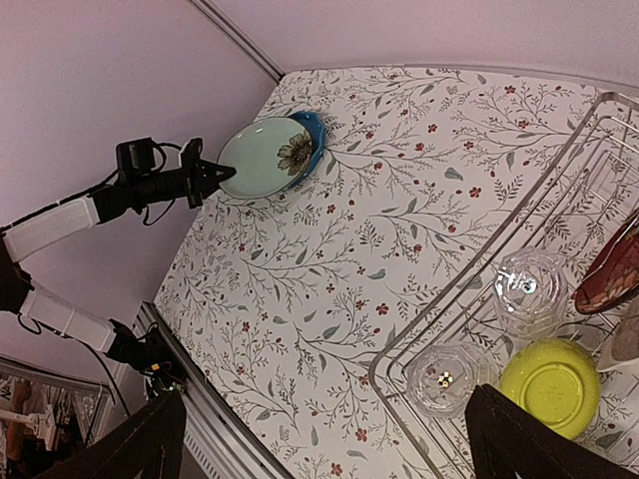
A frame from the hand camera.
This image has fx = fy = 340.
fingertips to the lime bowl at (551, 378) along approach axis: 0.09 m
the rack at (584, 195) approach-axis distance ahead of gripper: 0.26 m
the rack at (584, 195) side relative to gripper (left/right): Right
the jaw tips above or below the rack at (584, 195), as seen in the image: Below
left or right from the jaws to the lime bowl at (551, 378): Right
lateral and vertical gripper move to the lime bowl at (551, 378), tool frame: Right: 0.20 m; down: 0.12 m
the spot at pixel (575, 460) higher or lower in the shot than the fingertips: Lower
